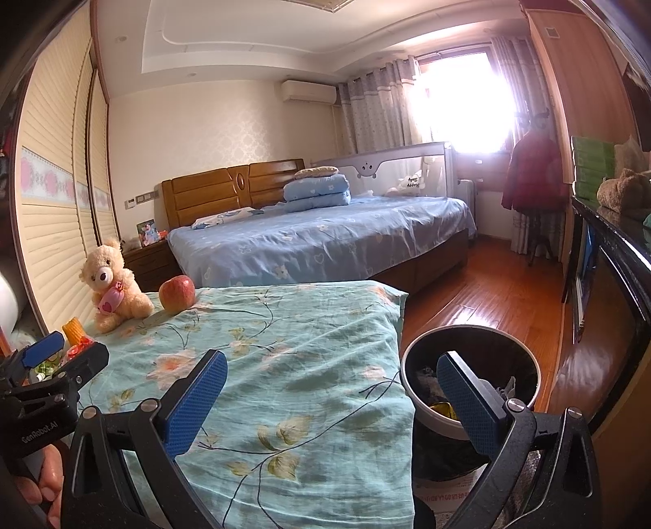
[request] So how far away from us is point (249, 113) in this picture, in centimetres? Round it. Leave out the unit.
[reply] 244
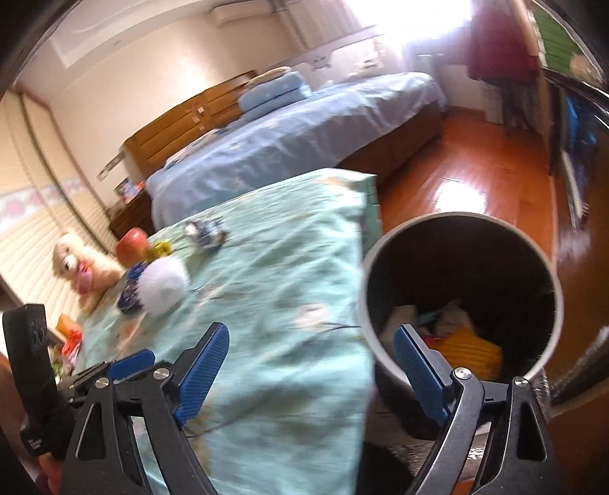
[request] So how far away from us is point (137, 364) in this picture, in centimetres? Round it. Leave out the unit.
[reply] 17
